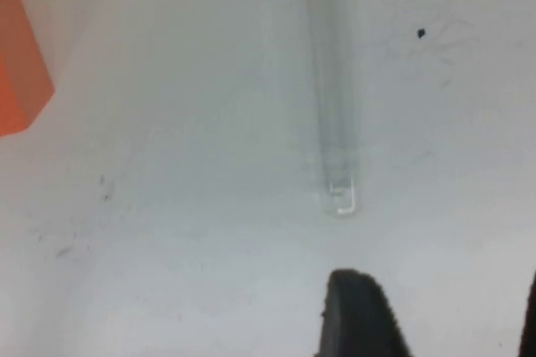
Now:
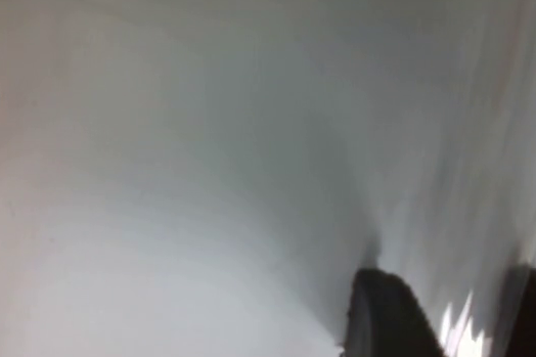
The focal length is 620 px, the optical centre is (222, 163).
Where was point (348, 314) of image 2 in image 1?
on the gripper
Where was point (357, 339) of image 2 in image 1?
on the gripper
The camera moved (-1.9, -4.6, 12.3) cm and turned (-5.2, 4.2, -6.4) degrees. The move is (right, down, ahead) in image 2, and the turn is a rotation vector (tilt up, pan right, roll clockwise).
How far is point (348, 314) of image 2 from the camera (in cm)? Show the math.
Same point in image 1: it moves with the camera, so can't triangulate
Depth ~ 11.8 cm
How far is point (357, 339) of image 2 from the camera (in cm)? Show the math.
Same point in image 1: it moves with the camera, so can't triangulate
Depth ~ 10.7 cm
